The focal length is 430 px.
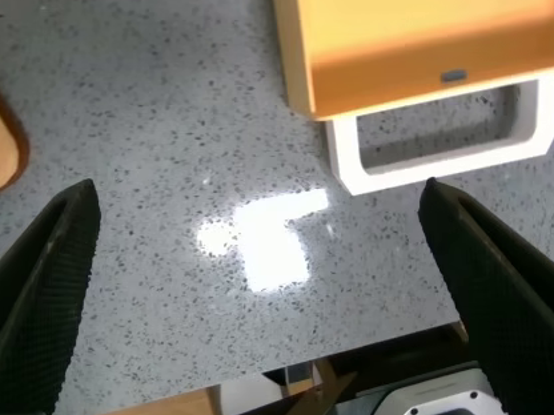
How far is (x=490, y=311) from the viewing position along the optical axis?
9.4 centimetres

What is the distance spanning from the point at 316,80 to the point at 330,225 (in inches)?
4.06

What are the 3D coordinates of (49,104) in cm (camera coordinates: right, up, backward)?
(-14.5, 6.6, -26.1)

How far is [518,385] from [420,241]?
26.2 centimetres

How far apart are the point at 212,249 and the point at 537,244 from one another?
0.256 metres

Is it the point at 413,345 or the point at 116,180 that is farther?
the point at 413,345

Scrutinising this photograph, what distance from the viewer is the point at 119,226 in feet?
0.951

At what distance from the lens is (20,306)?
0.238 feet

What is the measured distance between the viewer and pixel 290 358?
0.344 meters

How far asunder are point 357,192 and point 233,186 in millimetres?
83

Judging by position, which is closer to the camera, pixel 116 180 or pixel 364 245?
pixel 116 180

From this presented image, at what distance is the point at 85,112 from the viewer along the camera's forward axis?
267 millimetres

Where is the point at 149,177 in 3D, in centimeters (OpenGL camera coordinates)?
(-8.7, 2.0, -28.6)

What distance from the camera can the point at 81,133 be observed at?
269 millimetres

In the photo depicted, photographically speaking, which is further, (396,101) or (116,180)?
(116,180)

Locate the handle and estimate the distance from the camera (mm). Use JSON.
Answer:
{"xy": [445, 135], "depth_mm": 322}

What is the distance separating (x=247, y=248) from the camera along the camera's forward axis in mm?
313

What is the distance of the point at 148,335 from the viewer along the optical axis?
315mm
